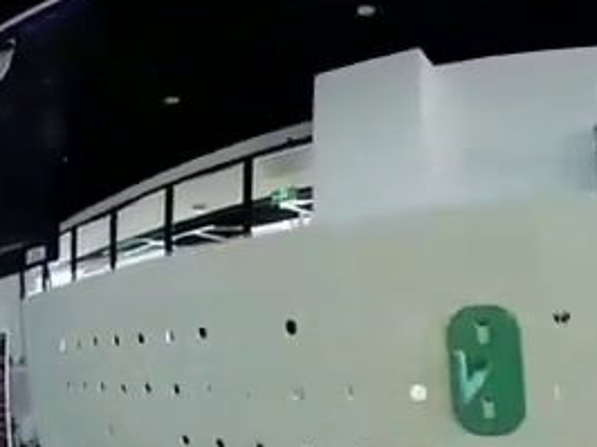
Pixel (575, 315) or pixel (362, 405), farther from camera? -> Pixel (362, 405)
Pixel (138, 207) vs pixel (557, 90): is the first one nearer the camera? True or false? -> False
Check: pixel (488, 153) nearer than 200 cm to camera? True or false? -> False
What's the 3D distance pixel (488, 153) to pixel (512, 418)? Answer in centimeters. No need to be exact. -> 267 cm
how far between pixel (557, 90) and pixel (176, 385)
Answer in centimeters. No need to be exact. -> 277 cm
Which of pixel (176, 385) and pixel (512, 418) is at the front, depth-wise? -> Pixel (512, 418)
